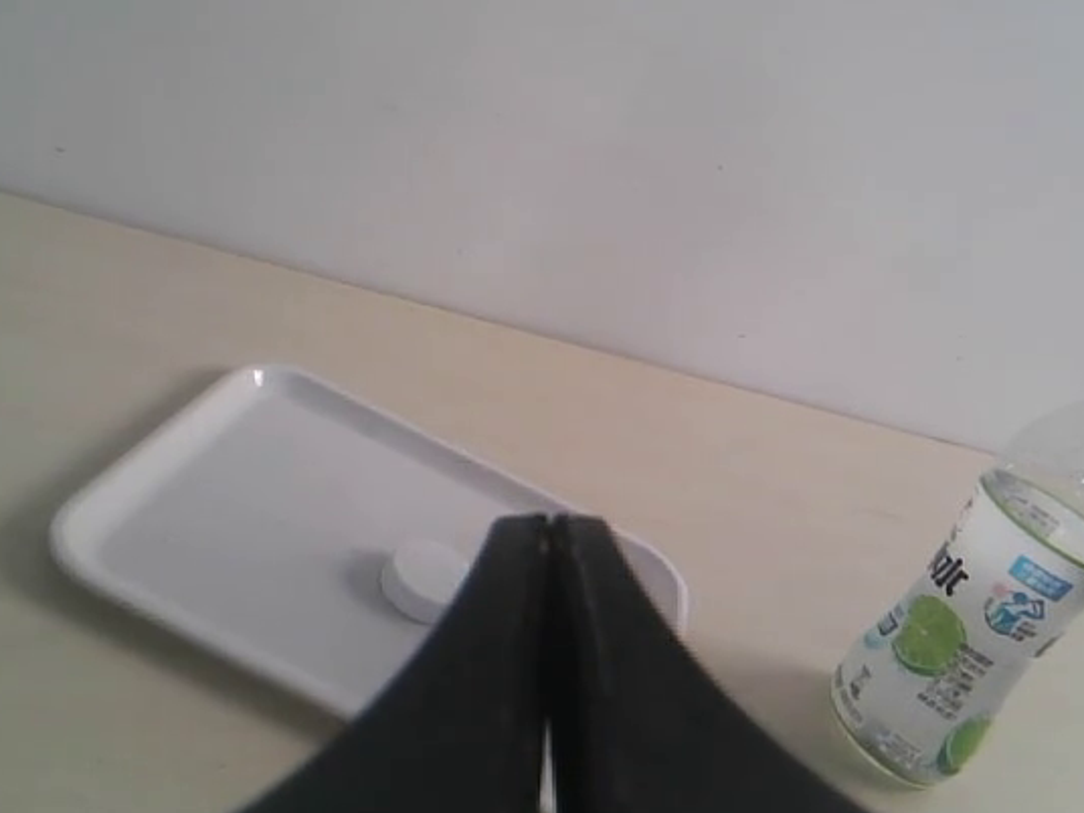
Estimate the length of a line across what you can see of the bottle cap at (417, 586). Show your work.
Real span ≈ 3.6 cm
Edges: (403, 615), (438, 545)
Apparent span = √((438 - 403)² + (615 - 545)²) = 78 px
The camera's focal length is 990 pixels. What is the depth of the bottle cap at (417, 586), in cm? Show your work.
Distance from the camera = focal length × real span / apparent span = 990 × 3.6 / 78 = 45.7 cm
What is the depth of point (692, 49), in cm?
64.0
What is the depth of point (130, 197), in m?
0.621
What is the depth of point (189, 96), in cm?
59.6
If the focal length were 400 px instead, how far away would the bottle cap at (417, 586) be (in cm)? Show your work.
Distance from the camera = focal length × real span / apparent span = 400 × 3.6 / 78 = 18.5 cm
